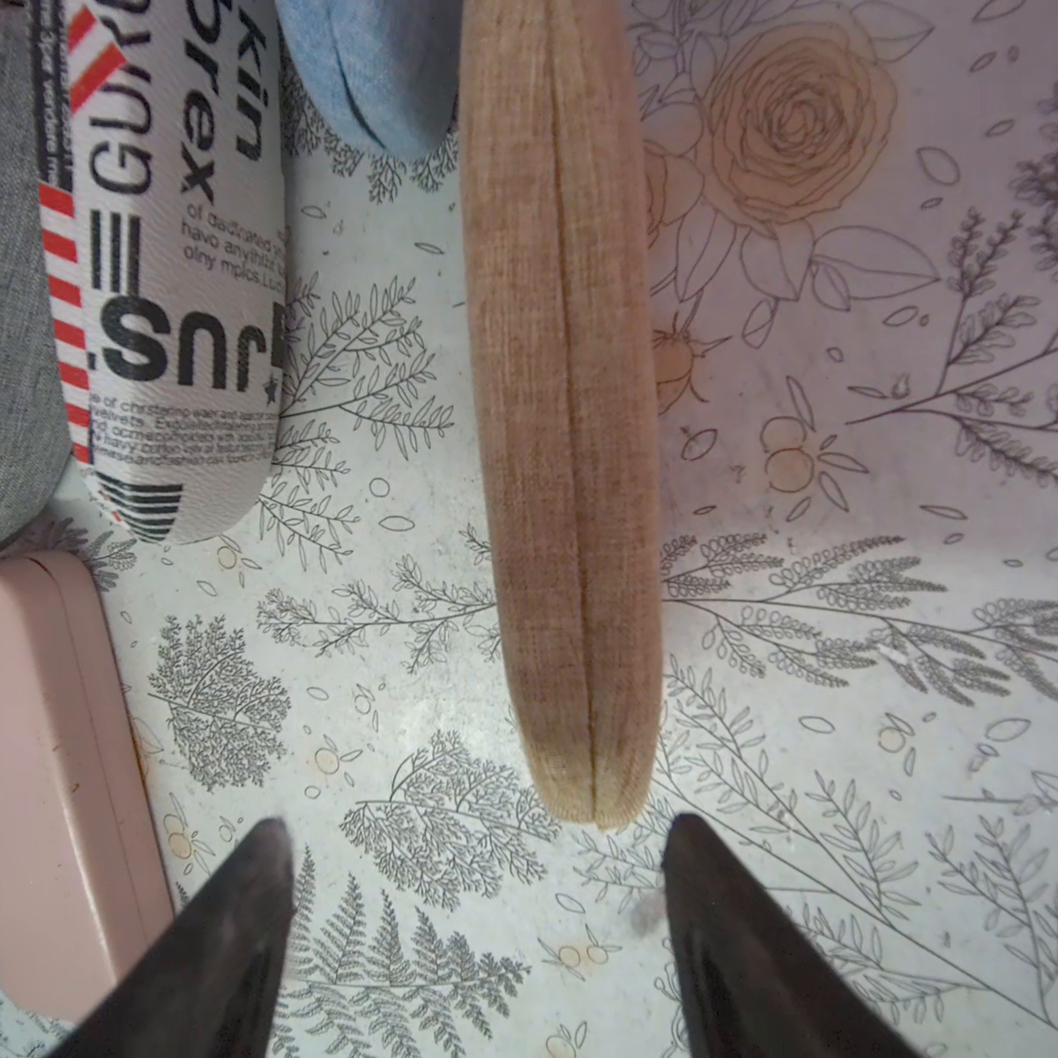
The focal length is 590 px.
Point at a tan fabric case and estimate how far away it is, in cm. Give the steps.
Pixel: (564, 458)
Opposite edges: (477, 417), (657, 408)
Apparent size = √((657 - 477)² + (417 - 408)²) = 180 px
True size ≈ 2.9 cm
Depth = focal length × true size / apparent size = 590 × 2.9 / 180 = 9.5 cm
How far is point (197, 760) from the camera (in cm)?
20.1
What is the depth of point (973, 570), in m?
0.147
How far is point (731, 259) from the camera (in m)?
0.144
